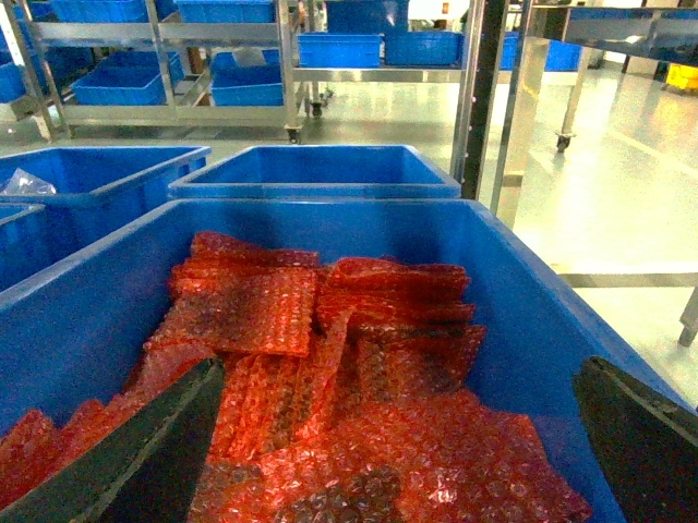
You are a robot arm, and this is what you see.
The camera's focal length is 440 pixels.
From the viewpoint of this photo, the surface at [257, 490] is 227 mm away.
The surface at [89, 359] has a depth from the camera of 316 mm.
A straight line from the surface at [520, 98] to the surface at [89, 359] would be 694 mm long.
